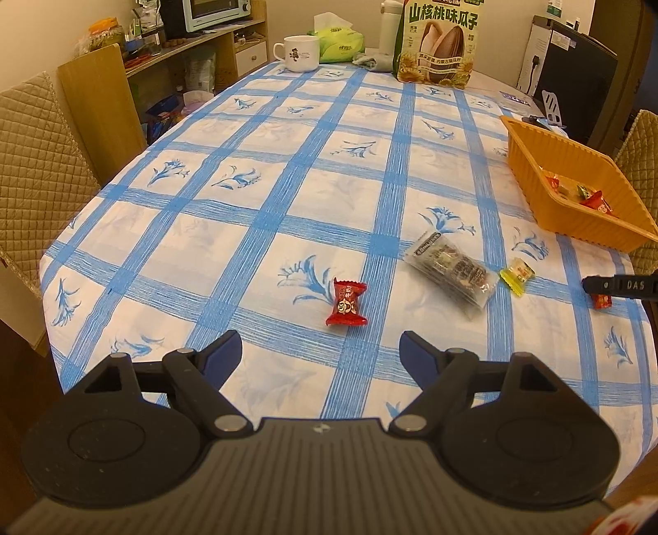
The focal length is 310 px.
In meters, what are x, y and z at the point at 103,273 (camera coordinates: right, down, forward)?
(-0.234, 0.014, 0.269)

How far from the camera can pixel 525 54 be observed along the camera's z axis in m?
0.871

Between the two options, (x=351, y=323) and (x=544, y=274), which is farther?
(x=544, y=274)

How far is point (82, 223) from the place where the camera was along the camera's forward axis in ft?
1.044

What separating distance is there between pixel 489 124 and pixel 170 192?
0.577m

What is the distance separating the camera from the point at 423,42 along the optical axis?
526 millimetres

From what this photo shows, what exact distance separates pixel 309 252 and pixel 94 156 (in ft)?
3.914

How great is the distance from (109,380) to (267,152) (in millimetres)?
374

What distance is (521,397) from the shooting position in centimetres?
6.0

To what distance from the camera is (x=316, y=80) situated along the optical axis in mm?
595

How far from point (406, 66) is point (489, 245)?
513mm

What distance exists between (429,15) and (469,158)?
380mm

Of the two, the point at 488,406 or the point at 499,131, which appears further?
the point at 499,131

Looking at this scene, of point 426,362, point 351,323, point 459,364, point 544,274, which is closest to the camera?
point 459,364

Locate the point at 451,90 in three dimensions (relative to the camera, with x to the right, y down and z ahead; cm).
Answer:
(31.4, -40.7, 60.8)

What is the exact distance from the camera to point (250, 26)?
116.2cm

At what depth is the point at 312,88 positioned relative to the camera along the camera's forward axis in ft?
1.834

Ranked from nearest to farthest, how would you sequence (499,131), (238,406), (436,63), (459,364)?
(459,364) < (238,406) < (499,131) < (436,63)

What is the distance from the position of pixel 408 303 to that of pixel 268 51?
5.207ft

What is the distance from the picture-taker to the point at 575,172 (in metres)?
0.392

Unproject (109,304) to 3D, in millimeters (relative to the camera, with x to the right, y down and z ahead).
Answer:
(-207, 44, 246)

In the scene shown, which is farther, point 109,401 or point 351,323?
point 351,323

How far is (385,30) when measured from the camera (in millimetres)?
678
